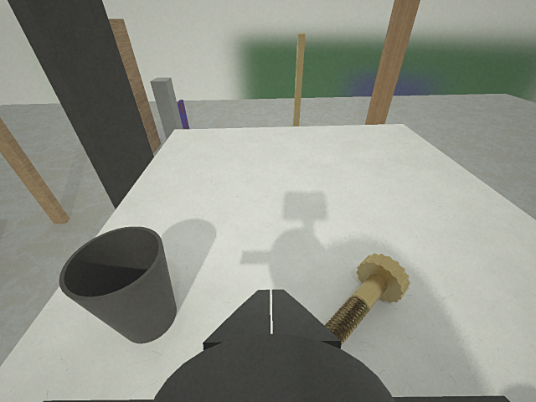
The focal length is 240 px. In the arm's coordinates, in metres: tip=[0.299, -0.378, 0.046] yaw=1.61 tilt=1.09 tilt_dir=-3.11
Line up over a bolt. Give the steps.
Bolt: pixel (369, 292)
Going straight down, the gripper lands at: (271, 388)
Gap right in the image ≈ 0.094 m
Gap up in the image ≈ 0.063 m
Image right, in the arm's axes = (cos(yaw), sin(yaw)) = (cos(1.61), sin(1.61)) = (-0.039, 0.999)
Image up, in the arm's axes = (-sin(yaw), cos(yaw)) = (-0.999, -0.039)
Move = gap right × image right + gap up × image up = 0.094 × (-0.039, 0.999) + 0.063 × (-0.999, -0.039) = (-0.067, 0.091) m
Goal = tip + move = (0.299, -0.378) + (-0.067, 0.091) = (0.232, -0.287) m
Length of the move = √((-0.067)² + 0.091²) = 0.113 m
Lined up before moving (within 0.02 m)? 0.113 ≥ 0.02, so no
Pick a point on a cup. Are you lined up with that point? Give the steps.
Cup: pixel (115, 270)
Going straight down, the gripper lands at: (271, 388)
Gap right in the image ≈ -0.143 m
Gap up in the image ≈ 0.077 m
Image right, in the arm's axes = (cos(yaw), sin(yaw)) = (cos(1.61), sin(1.61)) = (-0.039, 0.999)
Image up, in the arm's axes = (-sin(yaw), cos(yaw)) = (-0.999, -0.039)
Move = gap right × image right + gap up × image up = -0.143 × (-0.039, 0.999) + 0.077 × (-0.999, -0.039) = (-0.071, -0.146) m
Goal = tip + move = (0.299, -0.378) + (-0.071, -0.146) = (0.228, -0.524) m
Length of the move = √((-0.071)² + (-0.146)²) = 0.162 m
Lined up (within 0.02 m)? 0.162 ≥ 0.02, so no
